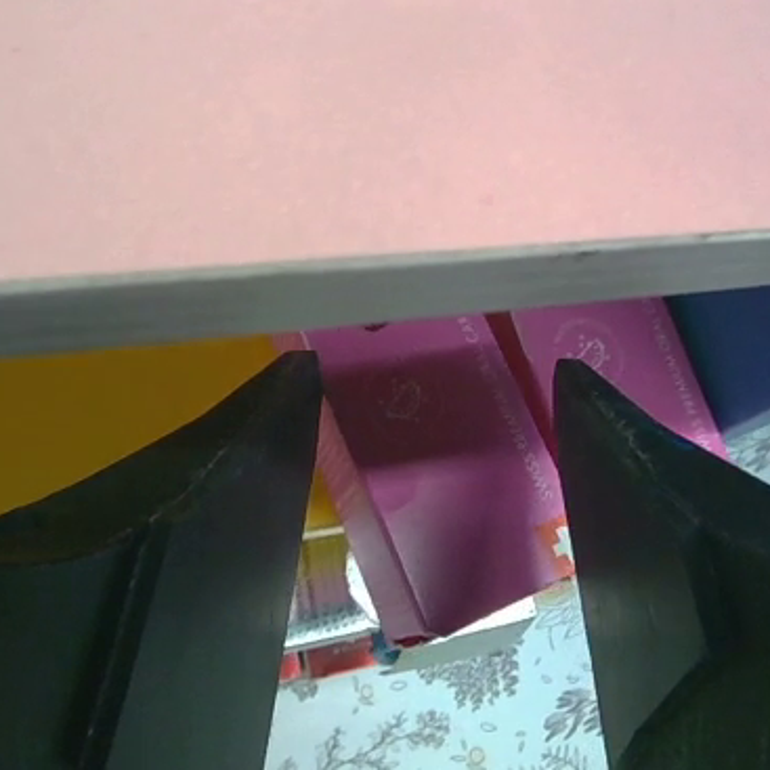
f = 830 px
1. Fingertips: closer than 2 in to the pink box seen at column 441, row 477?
yep
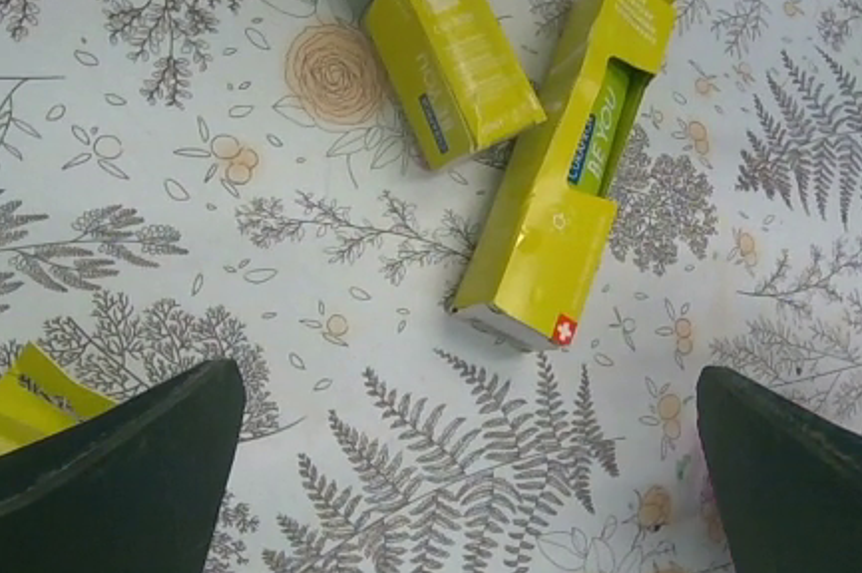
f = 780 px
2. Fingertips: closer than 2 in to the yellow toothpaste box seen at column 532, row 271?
nope
